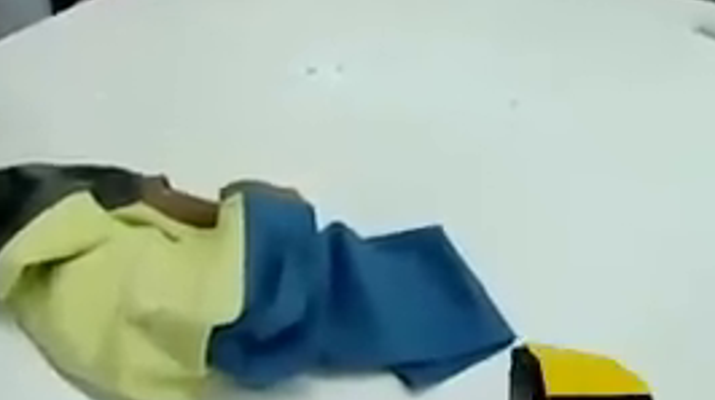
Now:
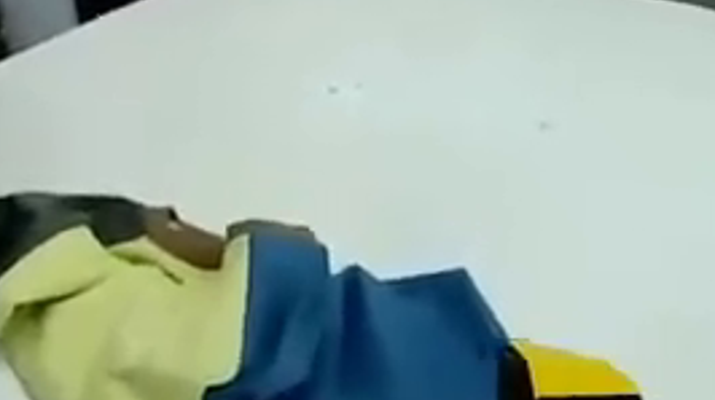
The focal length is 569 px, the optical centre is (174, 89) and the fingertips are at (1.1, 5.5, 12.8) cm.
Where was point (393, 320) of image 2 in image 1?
[377, 272]
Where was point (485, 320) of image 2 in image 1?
[460, 271]
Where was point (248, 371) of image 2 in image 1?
[250, 312]
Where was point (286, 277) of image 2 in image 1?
[278, 232]
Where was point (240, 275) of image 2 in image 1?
[237, 230]
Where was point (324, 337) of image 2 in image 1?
[315, 285]
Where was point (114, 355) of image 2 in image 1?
[131, 303]
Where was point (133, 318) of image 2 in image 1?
[139, 272]
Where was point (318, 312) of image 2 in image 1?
[308, 263]
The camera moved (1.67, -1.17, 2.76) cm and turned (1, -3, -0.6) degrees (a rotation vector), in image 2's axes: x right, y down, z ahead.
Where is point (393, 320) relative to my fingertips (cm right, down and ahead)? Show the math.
Match in image 1: (377, 272)
Lens distortion: too large to triangulate
Depth by eye ≈ 28.1 cm
Right of the camera ≈ 12.2 cm
Down from the camera ≈ 12.9 cm
Offset = (right, down, depth) - fingertips = (12.2, 12.9, 28.1) - (1.1, 5.5, 12.8) = (11.1, 7.4, 15.3) cm
Between the fingers? no
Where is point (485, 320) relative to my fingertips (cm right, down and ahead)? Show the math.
Match in image 1: (460, 271)
Lens distortion: too large to triangulate
Depth by eye ≈ 27.1 cm
Right of the camera ≈ 17.8 cm
Down from the camera ≈ 13.3 cm
Offset = (right, down, depth) - fingertips = (17.8, 13.3, 27.1) - (1.1, 5.5, 12.8) = (16.7, 7.8, 14.3) cm
Between the fingers? no
